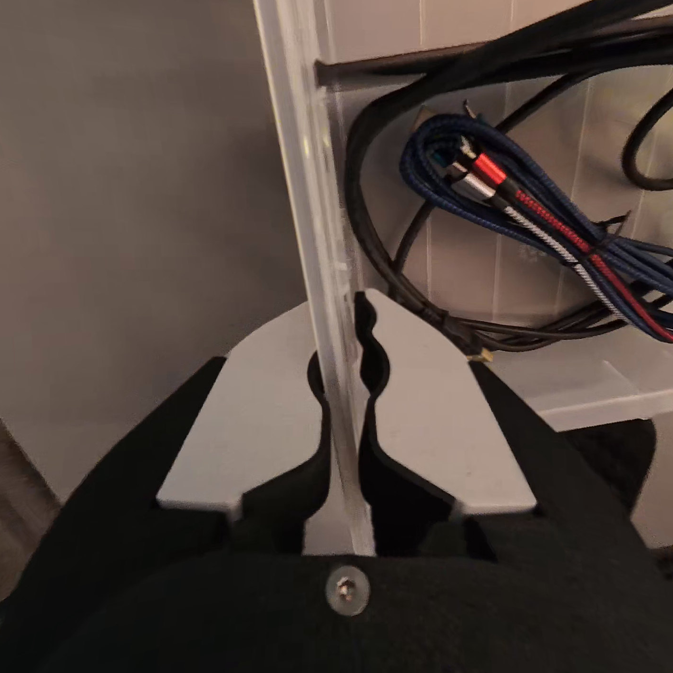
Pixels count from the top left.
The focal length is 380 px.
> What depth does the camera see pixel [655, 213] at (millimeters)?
177 millimeters
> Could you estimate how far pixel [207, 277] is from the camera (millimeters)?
178 millimeters
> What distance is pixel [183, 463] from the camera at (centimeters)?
7.2 centimeters
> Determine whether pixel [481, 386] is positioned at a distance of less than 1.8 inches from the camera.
No
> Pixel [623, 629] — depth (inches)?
2.0 inches
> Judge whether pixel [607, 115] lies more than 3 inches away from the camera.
Yes
